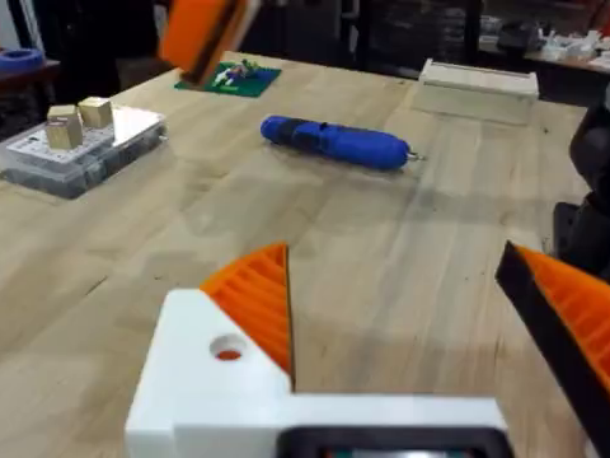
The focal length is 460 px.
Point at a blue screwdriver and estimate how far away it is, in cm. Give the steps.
Position in the image: (337, 140)
Edges: (261, 127), (409, 156)
Size in pixels = sqrt((409 - 261)^2 + (156 - 127)^2) = 151 px
Actual size: about 20.7 cm
Depth = focal length * actual size / size in pixels = 460 * 20.7 / 151 = 63.1 cm
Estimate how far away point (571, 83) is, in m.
1.72
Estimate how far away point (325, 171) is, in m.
0.59
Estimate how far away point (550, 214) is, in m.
0.53
